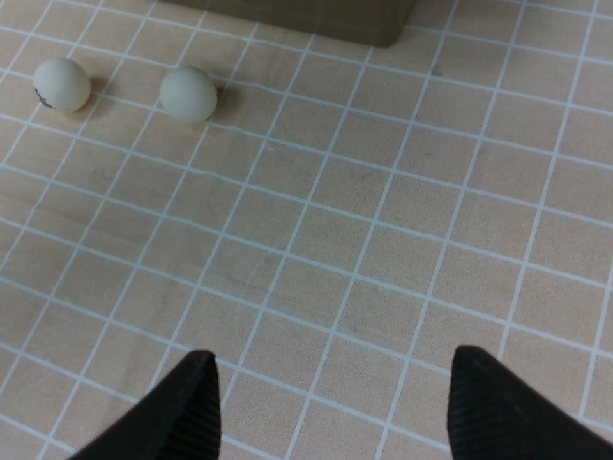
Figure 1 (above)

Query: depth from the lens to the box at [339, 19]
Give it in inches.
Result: 15.9
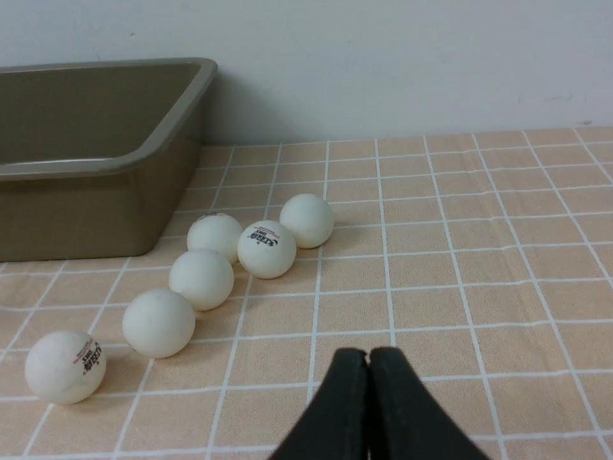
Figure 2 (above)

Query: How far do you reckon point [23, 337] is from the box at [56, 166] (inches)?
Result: 4.3
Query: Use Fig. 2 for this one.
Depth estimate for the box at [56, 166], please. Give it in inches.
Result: 14.7
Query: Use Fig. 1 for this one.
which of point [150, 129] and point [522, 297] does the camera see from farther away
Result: point [150, 129]
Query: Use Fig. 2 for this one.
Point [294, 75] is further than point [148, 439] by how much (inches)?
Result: 9.7
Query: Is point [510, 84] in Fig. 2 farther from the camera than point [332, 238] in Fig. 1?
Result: yes
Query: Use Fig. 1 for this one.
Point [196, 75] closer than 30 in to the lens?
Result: yes
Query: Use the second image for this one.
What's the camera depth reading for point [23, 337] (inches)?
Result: 14.9
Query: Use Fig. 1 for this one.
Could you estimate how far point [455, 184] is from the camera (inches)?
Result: 14.8
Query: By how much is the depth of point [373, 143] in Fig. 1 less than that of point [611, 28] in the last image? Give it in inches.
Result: 3.7
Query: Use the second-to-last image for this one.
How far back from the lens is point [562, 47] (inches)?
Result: 15.8
